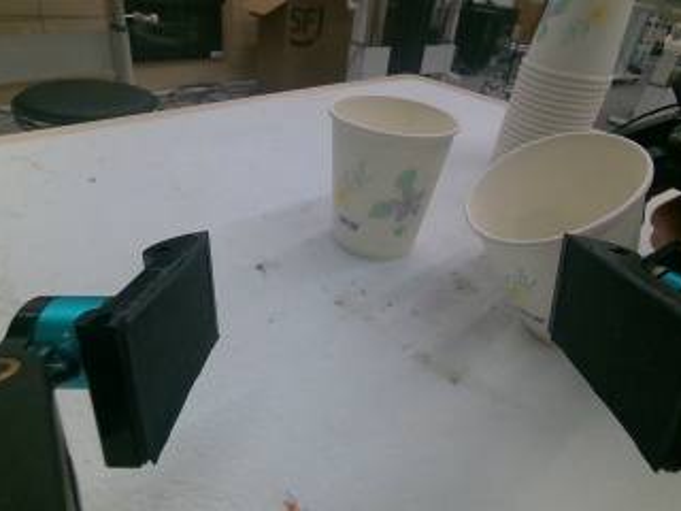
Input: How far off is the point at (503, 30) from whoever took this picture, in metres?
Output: About 3.066 metres
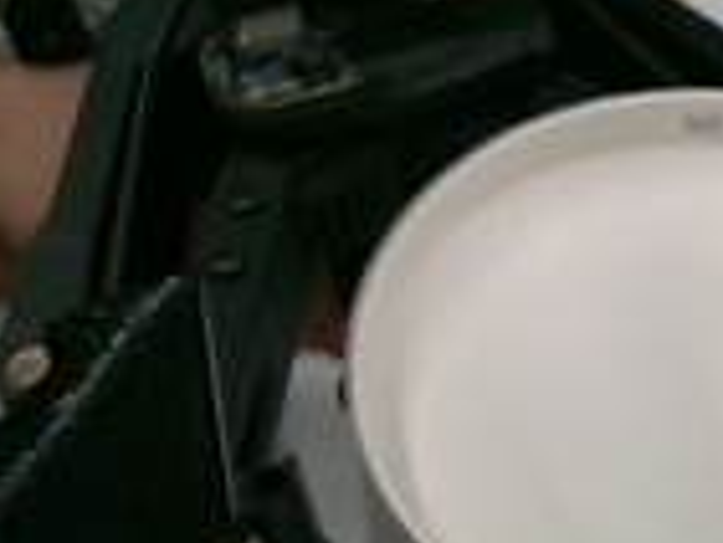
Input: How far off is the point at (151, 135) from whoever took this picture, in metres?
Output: About 0.157 metres
